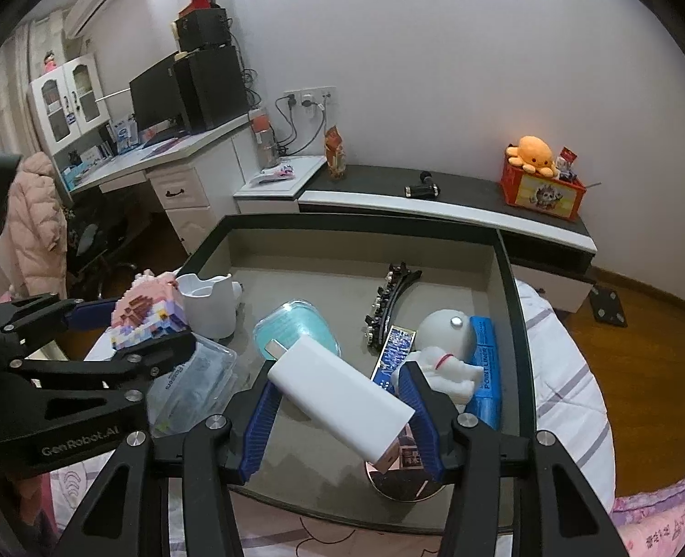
Any idea how far the point at 354,113 is from the point at 383,234 (centimeters)? Tell me briefly.
Roughly 107.0 centimeters.
Any idea how far the point at 147,245 is from the point at 359,398 (centimeters)? Tell me briefly.
Roughly 230.3 centimeters.
Any idea how far the point at 319,476 is from the point at 372,158 (centimeters)? Tell me briefly.
Roughly 126.8 centimeters.
Could you estimate how much farther the point at 372,158 is from the camera than the point at 383,234 (centimeters)? Tell me briefly.
Approximately 95.0 centimeters.
Estimate the distance from the camera to the point at 460,403. [centimeters] Tell me briefly.
Close to 13.8 centimeters.
Order the point at 354,113 and the point at 147,245 by distance to the camera: which is closest? Tell me briefly.
That's the point at 354,113.
Tell me how far into the scene the point at 359,398 sits, measured from the camera. [centimeters] Tell me briefly.
8.5 centimeters from the camera.
Work out how far the point at 319,476 is from the camera's viewpoint. [centimeters] Tell me briefly.
Looks like 15.0 centimeters.
